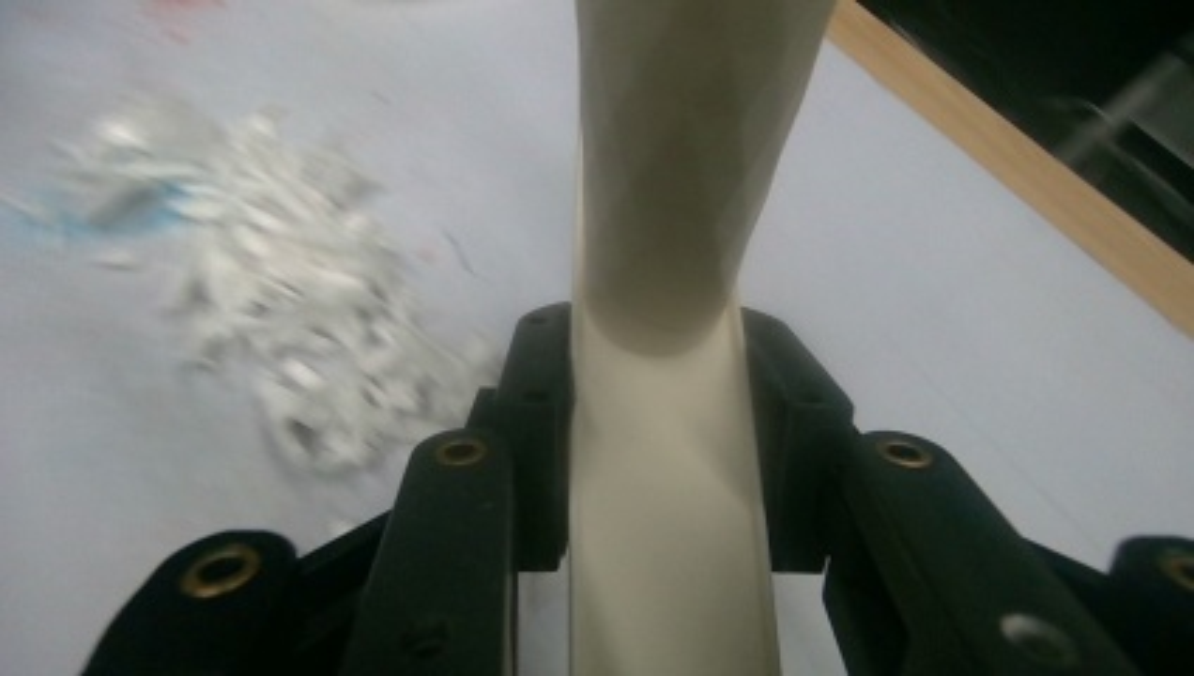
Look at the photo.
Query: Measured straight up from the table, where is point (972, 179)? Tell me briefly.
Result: Its height is 0.0 inches.
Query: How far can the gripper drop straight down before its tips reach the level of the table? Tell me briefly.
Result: The tips are 4.2 inches up.
